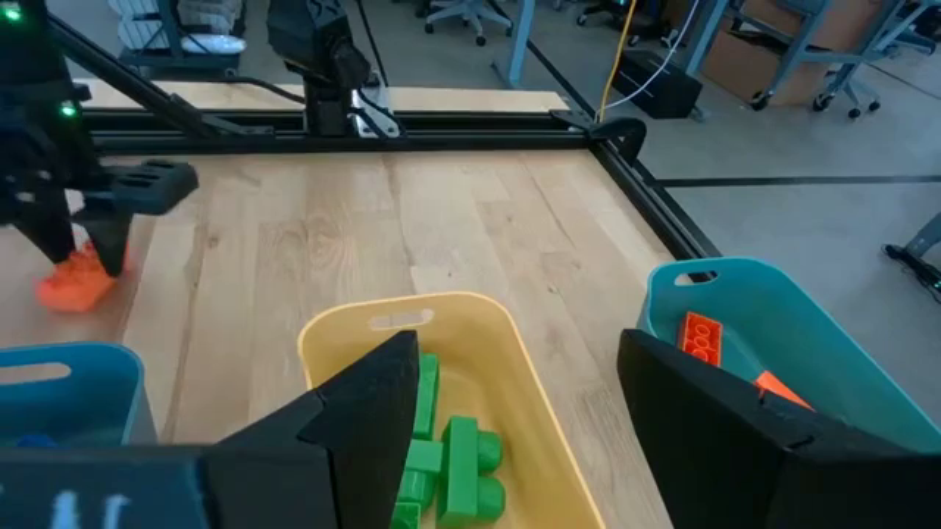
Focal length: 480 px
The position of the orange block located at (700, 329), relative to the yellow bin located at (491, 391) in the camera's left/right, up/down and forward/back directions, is 18.8 cm right, 3.8 cm up and 6.2 cm forward.
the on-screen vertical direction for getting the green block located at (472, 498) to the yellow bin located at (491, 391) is up
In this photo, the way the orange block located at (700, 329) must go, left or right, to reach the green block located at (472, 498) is left.
